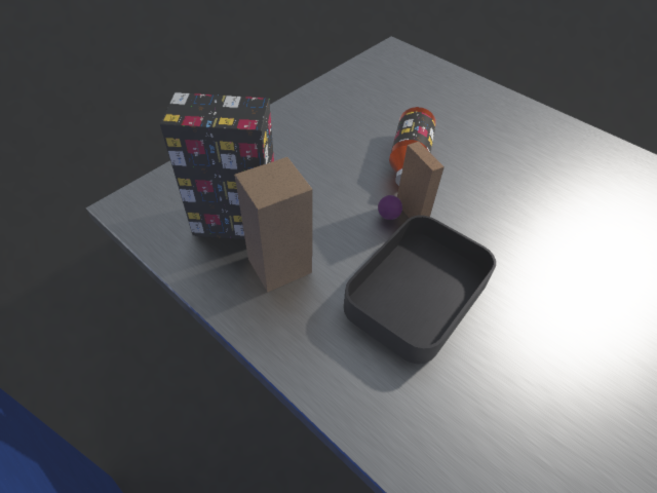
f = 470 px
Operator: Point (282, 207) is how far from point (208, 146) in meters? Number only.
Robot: 0.130
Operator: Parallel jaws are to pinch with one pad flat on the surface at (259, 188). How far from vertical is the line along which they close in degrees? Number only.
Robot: 0
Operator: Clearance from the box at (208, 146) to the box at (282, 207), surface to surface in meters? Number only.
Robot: 0.016
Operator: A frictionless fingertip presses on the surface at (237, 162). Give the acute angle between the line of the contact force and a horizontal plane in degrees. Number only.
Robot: 0
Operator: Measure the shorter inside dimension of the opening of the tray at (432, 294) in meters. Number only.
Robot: 0.138
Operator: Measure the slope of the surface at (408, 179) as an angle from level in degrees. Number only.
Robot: 90
